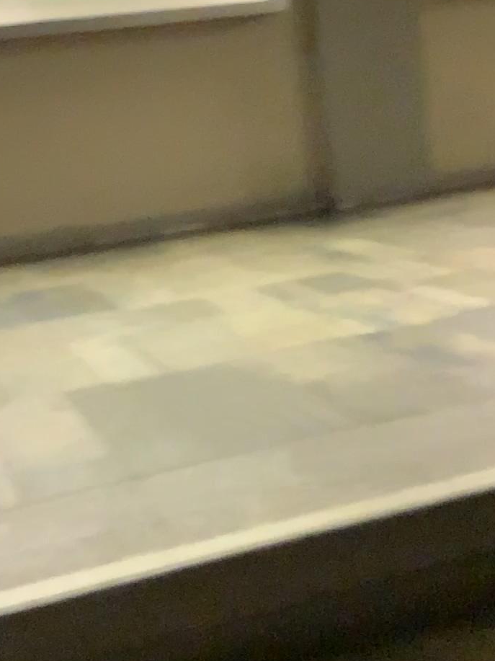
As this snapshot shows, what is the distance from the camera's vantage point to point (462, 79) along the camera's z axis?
4.64 m

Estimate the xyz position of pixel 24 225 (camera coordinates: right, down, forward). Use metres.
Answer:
(-0.80, -0.38, 4.23)

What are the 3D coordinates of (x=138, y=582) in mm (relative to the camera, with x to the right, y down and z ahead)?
(-114, 264, 1210)

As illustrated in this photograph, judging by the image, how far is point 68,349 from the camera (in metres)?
2.42

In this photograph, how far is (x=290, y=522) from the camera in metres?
1.30

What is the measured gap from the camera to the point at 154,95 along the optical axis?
4337 mm

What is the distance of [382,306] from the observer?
2493mm

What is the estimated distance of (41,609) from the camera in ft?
3.92

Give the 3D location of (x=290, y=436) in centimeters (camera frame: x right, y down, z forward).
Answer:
(6, 15, 164)

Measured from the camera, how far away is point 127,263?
3669 mm

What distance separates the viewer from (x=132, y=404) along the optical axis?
75.6 inches

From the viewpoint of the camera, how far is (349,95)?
452 cm
